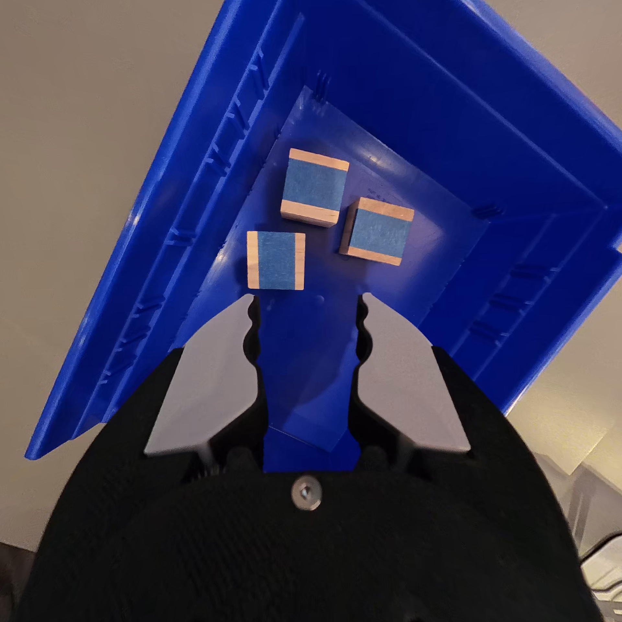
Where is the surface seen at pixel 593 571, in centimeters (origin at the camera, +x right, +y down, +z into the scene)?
(40.7, 37.6, 37.7)

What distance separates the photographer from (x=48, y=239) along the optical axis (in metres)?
0.20

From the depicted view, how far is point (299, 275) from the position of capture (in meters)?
0.18

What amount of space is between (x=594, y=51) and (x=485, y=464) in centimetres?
32.1

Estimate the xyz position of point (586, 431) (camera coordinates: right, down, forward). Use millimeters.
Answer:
(297, 130, 281)

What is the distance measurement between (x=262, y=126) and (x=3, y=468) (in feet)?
1.25

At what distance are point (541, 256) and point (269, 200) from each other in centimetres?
19.1

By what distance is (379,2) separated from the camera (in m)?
0.11

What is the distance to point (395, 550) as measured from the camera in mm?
43

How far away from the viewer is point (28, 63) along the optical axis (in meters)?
0.18

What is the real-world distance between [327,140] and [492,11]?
11.3cm

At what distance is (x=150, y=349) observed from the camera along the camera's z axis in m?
0.19

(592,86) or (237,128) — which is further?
(592,86)

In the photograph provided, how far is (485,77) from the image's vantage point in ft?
0.40

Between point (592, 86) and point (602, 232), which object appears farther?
point (592, 86)

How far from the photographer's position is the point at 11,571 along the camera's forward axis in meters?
0.33

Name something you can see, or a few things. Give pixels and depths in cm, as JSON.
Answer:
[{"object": "blue plastic bin", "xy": [504, 141], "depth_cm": 14.5}, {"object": "pale bench", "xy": [84, 118], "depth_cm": 18.6}]

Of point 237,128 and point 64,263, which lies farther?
point 64,263
